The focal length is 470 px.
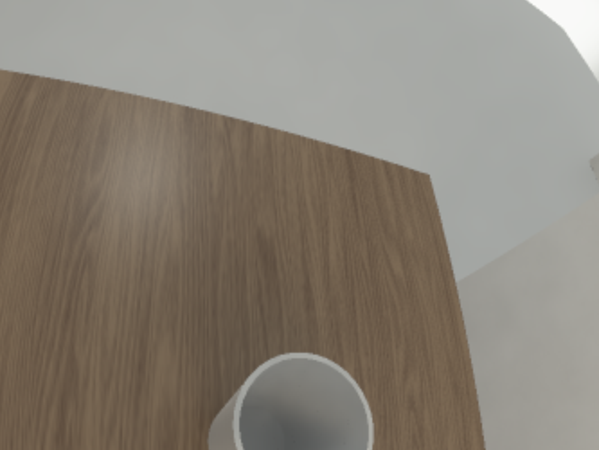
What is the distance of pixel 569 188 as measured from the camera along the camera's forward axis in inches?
95.97

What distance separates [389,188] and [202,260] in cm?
22.0

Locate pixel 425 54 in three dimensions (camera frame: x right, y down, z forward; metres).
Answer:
(0.668, -0.915, 2.331)

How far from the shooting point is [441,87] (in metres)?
2.219

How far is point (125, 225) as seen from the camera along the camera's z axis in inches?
12.47

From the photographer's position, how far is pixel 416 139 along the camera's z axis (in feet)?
6.094

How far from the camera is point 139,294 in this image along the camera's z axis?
297 mm

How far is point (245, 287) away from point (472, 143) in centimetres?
198.6

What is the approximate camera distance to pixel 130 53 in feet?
4.556

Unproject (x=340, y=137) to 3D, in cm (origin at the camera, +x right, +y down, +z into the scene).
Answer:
(14.6, -31.0, 163.3)

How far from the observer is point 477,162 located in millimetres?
2011

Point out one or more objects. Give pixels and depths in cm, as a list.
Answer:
- cup (295, 431): 27.9 cm

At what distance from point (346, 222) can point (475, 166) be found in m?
1.759

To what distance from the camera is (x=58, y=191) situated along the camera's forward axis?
11.99 inches
